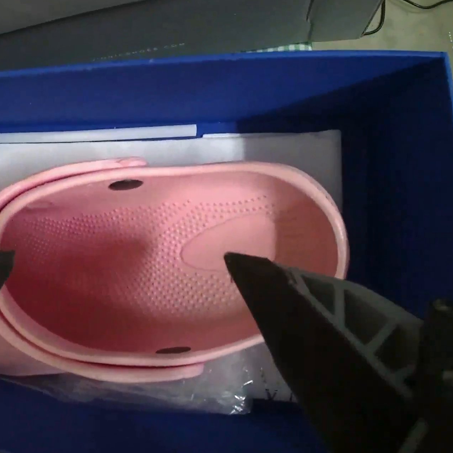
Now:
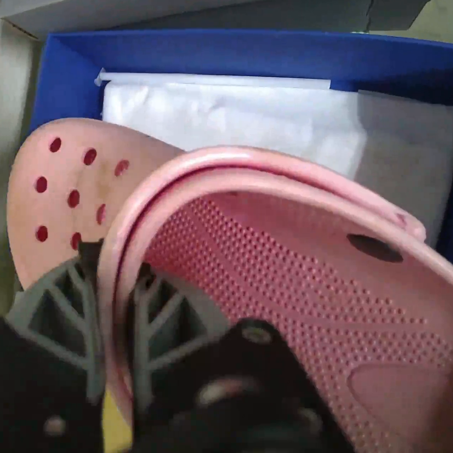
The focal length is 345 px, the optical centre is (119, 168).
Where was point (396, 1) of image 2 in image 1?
out of view
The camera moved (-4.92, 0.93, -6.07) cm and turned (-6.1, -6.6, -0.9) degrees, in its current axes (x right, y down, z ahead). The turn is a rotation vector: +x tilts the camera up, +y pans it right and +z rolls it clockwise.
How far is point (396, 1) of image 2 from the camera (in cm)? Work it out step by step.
Same point in image 1: out of view, so can't triangulate
Estimated depth ≈ 18.5 cm
